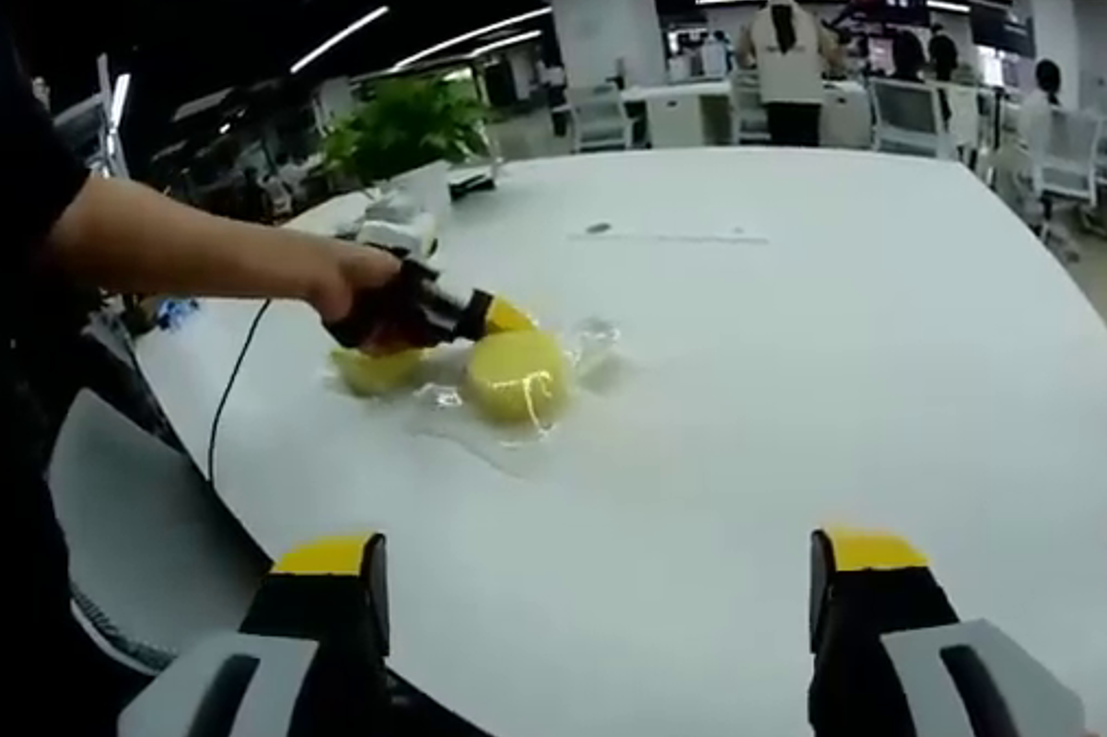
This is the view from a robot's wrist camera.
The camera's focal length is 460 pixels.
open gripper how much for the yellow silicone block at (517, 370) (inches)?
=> 3.1
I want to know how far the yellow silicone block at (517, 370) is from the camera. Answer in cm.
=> 34.5
